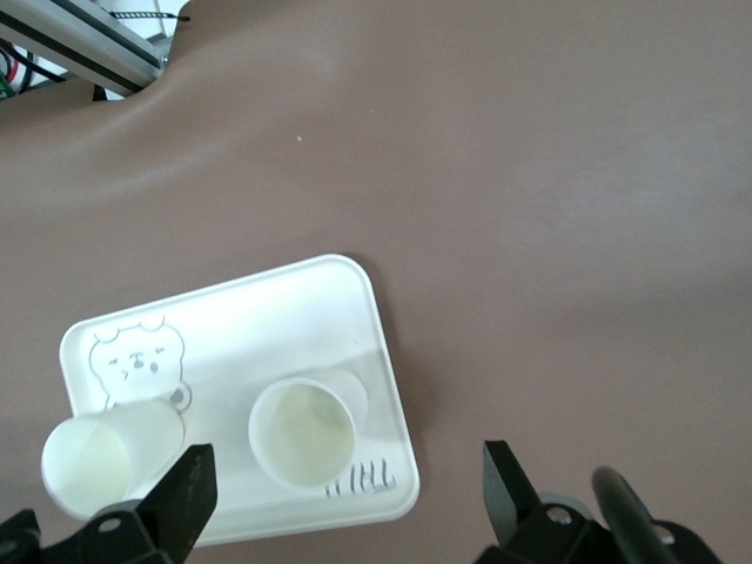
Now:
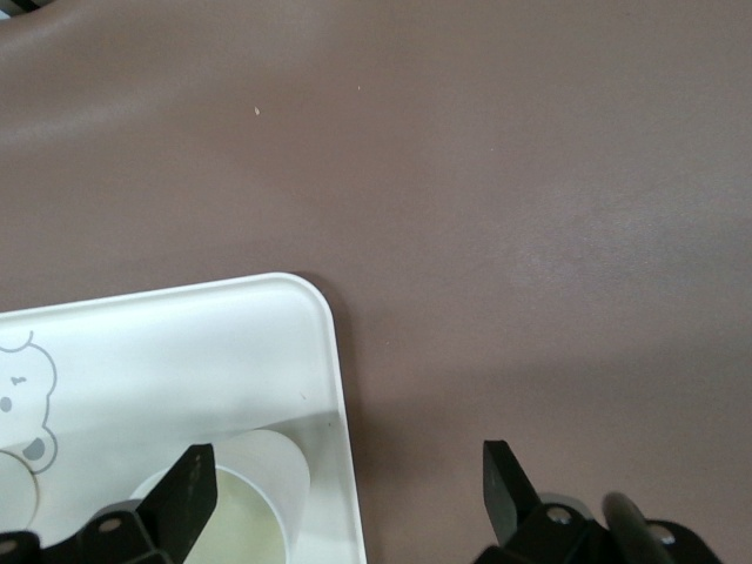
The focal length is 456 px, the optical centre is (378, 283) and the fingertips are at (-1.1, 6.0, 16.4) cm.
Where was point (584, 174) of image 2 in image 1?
[547, 153]
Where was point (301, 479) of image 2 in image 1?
[361, 396]
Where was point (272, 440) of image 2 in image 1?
[337, 373]
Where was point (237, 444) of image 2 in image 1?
[314, 375]
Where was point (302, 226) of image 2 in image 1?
[341, 218]
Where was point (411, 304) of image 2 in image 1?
[427, 267]
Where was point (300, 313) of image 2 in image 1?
[347, 281]
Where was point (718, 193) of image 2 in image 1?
[654, 155]
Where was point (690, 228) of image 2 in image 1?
[634, 186]
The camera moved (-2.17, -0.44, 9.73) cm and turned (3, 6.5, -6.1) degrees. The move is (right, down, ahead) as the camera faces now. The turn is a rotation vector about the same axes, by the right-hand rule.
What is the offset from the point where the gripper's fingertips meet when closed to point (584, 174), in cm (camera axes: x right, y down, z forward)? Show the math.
Match in image 1: (547, 153)
Lens distortion: small
Without the rotation = (547, 153) rotated by (-3, -6.5, 6.1) degrees = (500, 198)
Shift in x = 500 - 584 = -84 px
Pixels from centre = 500 - 378 = 122 px
Depth = (focal length * move right - pixels from centre * move ahead) / shift = (456 * (-2.17) - 122 * 9.73) / (-84) = (-989.52 - 1187.06) / (-84) = -2176.58 / (-84) = 25.9 cm
Right of the camera = (x - centre x) * depth / focal length = (584 - 378) * 25.9 / 456 = 11.7 cm
Down from the camera = (y - centre y) * depth / focal length = (174 - 283) * 25.9 / 456 = -6.2 cm
Offset = (right, down, depth) - fingertips = (11.7, -6.2, 25.9) - (-1.1, 6.0, 16.4) = (12.8, -12.2, 9.5) cm
Between the fingers? no
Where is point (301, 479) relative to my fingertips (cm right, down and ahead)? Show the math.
Match in image 1: (361, 396)
Lens distortion: small
Without the rotation = (361, 396) rotated by (-3, -6.5, 6.1) degrees = (295, 418)
Shift in y = 418 - 479 = -61 px
Pixels from centre = 418 - 283 = 135 px
Depth = (focal length * move down - pixels from centre * move ahead) / shift = (456 * (-0.44) - 135 * 9.73) / (-61) = (-200.64 - 1313.55) / (-61) = -1514.19 / (-61) = 24.8 cm
Right of the camera = (x - centre x) * depth / focal length = (301 - 378) * 24.8 / 456 = -4.2 cm
Down from the camera = (y - centre y) * depth / focal length = (479 - 283) * 24.8 / 456 = 10.7 cm
Offset = (right, down, depth) - fingertips = (-4.2, 10.7, 24.8) - (-1.1, 6.0, 16.4) = (-3.1, 4.7, 8.4) cm
Between the fingers? no
